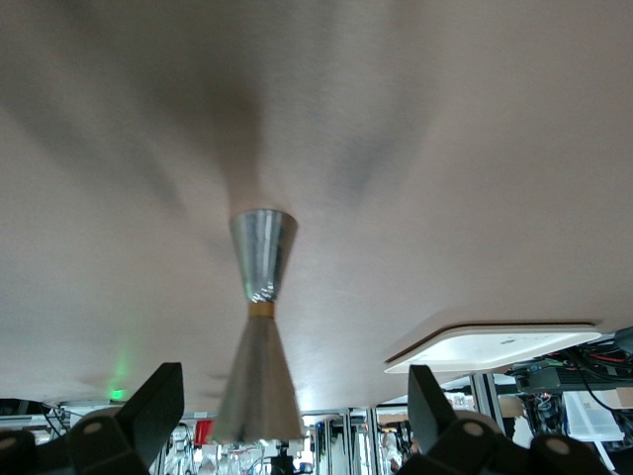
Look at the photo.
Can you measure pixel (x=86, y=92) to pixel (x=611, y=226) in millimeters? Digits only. 301
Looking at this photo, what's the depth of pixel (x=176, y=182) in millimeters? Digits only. 187
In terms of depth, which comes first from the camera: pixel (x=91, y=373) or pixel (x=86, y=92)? pixel (x=86, y=92)
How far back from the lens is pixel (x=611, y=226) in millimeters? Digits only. 249
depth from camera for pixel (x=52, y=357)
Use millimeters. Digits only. 537
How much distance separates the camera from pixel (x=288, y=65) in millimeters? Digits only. 131
